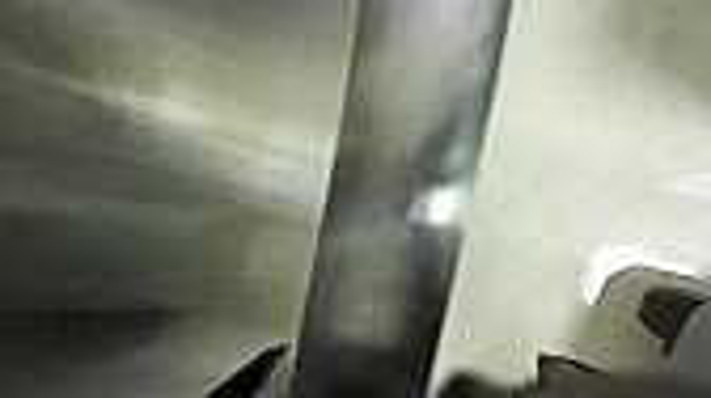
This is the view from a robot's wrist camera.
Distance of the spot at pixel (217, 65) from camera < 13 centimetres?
No
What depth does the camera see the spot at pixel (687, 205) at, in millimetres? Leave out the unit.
670
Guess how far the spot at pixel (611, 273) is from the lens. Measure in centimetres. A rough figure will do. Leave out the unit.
72
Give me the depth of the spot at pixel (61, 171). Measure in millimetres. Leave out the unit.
151
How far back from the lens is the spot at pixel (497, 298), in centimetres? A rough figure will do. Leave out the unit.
78
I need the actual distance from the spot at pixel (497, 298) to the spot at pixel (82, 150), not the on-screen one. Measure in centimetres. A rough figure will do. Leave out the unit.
77
